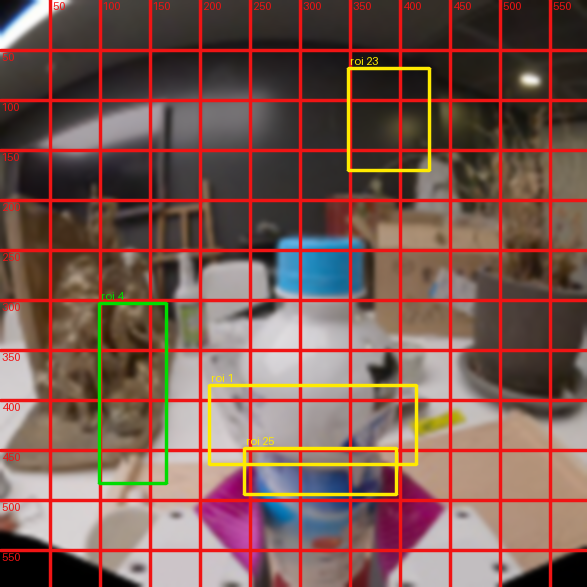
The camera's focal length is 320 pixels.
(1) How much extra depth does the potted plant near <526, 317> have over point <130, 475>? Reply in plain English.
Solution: The range offset of the potted plant near <526, 317> beyond point <130, 475> is 8.0 cm.
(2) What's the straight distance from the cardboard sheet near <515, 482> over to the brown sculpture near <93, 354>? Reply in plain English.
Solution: The 3D distance between the cardboard sheet near <515, 482> and the brown sculpture near <93, 354> comes to 57.1 cm.
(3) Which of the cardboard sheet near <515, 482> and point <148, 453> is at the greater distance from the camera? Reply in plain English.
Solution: When the cardboard sheet near <515, 482> and point <148, 453> are compared by camera distance, the farther is point <148, 453>.
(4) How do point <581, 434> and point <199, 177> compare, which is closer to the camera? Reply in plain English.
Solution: In this photo, of point <581, 434> and point <199, 177>, the one closer to the camera is point <581, 434>.
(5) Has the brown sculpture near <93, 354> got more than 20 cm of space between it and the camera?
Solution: Yes
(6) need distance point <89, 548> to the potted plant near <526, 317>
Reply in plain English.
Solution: Going straight from point <89, 548> to the potted plant near <526, 317> covers 57.3 cm.
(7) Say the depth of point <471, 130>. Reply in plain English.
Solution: Judging by eye, point <471, 130> is 262.8 cm from the camera.
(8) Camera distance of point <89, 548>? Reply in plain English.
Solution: Judging by eye, point <89, 548> is 13.3 cm from the camera.
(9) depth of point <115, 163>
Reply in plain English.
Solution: Point <115, 163> has a depth from the camera of 199.6 cm.
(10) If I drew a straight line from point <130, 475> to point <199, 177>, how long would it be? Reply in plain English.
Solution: The real-world distance between point <130, 475> and point <199, 177> is approximately 224.1 cm.
